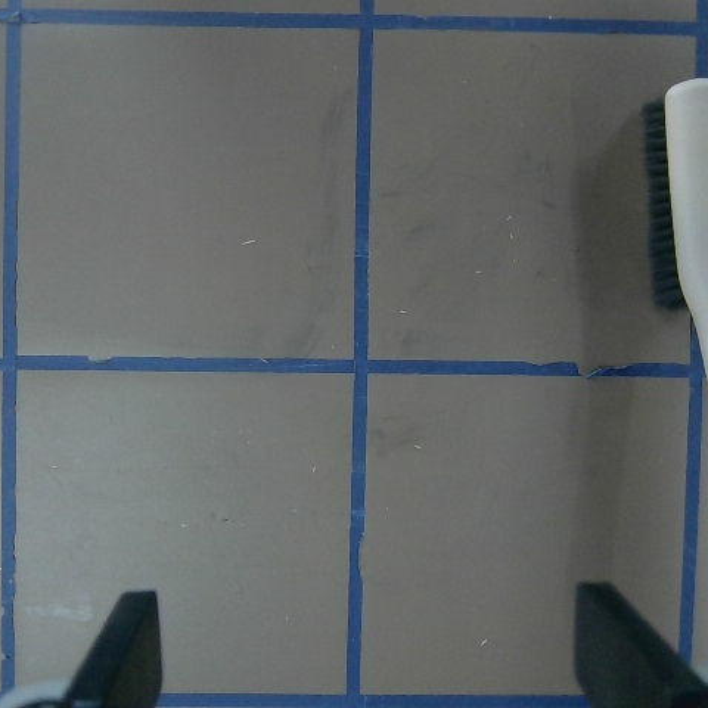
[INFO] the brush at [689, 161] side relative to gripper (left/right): right
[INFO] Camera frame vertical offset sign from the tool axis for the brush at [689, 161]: up
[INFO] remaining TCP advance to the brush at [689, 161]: 28.2 centimeters
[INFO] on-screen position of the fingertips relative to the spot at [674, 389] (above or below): below
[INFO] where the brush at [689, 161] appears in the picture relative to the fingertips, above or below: above
